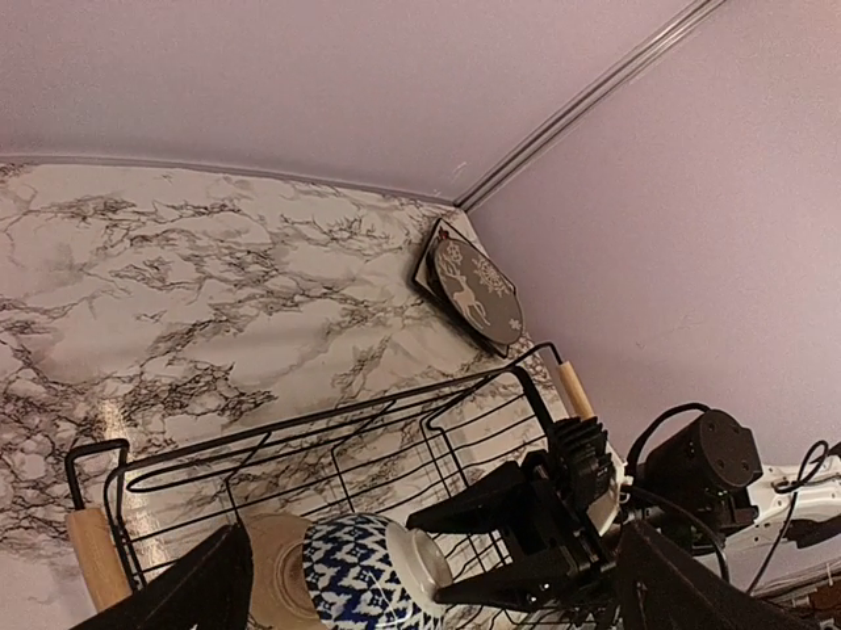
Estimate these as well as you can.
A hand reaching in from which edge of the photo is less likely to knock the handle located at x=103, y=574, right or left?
right
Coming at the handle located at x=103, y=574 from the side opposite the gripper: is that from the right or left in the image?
left
